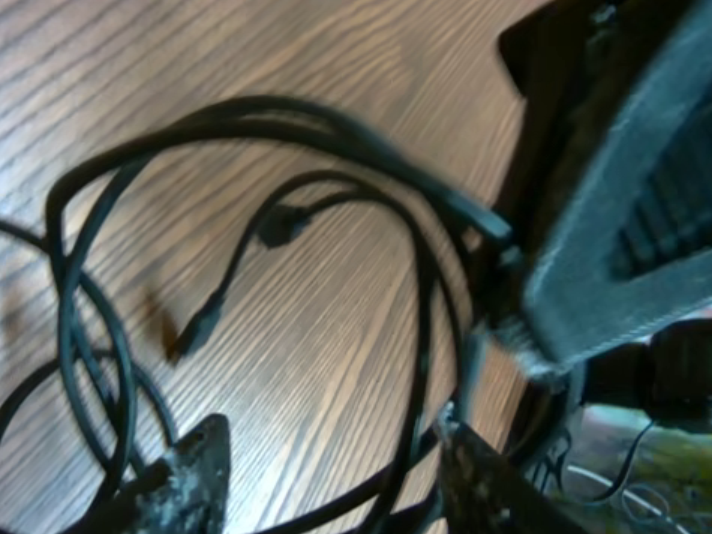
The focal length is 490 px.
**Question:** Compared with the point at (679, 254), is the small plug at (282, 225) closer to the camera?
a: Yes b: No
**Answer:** b

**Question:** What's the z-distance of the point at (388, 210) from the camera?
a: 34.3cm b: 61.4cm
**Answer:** a

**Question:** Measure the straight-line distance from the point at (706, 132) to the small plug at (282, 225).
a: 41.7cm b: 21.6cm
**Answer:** b

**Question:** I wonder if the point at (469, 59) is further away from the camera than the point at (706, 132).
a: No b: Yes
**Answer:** b

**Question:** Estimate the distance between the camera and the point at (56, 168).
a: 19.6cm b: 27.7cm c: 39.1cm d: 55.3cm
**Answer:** a

